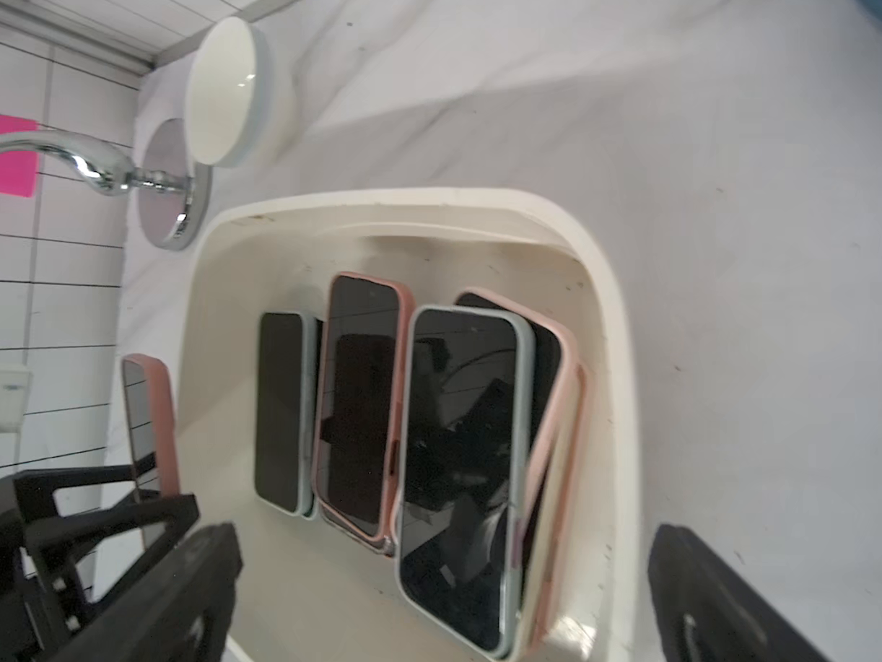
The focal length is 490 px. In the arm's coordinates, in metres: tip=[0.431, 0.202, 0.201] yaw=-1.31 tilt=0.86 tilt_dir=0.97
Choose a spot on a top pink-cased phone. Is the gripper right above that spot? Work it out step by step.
Top pink-cased phone: at (397, 286)
Where the gripper would land: (616, 464)
Offset right in the image ≈ -0.139 m
Offset up in the image ≈ 0.073 m
Image right, in the arm's axes = (cos(yaw), sin(yaw)) = (cos(-1.31), sin(-1.31)) = (0.258, -0.966)
Image up, in the arm's axes = (-sin(yaw), cos(yaw)) = (0.966, 0.258)
Move = offset right × image right + offset up × image up = -0.139 × (0.258, -0.966) + 0.073 × (0.966, 0.258) = (0.035, 0.153) m
New position = tip + move = (0.431, 0.202) + (0.035, 0.153) = (0.466, 0.355) m
Length of the move = √(0.035² + 0.153²) = 0.157 m
Lined up (within 0.02 m)? 0.157 ≥ 0.02, so no
